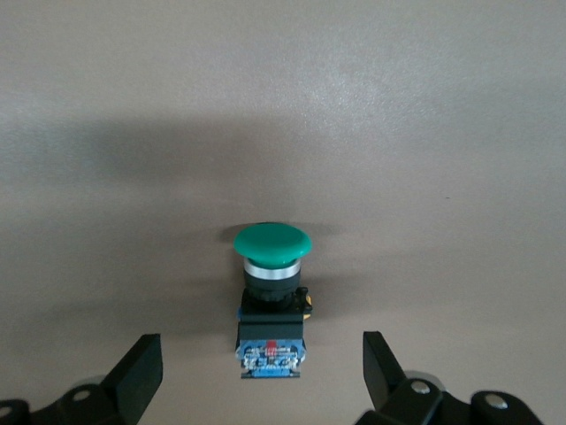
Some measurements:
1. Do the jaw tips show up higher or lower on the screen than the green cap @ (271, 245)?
lower
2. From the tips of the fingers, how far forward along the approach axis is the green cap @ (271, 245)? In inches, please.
0.5
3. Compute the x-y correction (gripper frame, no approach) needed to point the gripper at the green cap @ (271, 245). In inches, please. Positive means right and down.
(0.2, -1.7)
